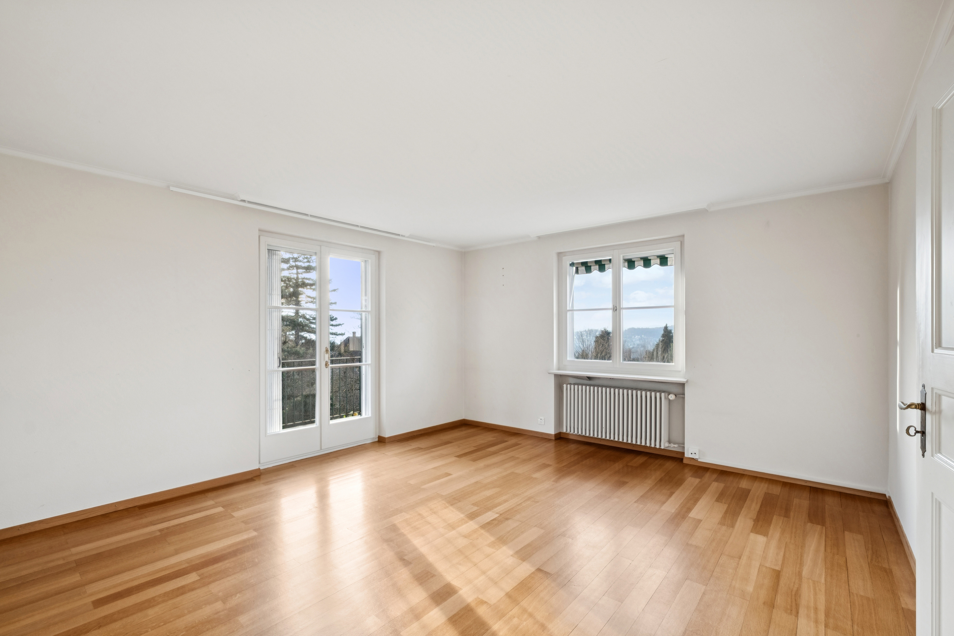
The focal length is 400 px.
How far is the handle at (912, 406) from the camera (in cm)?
118.7
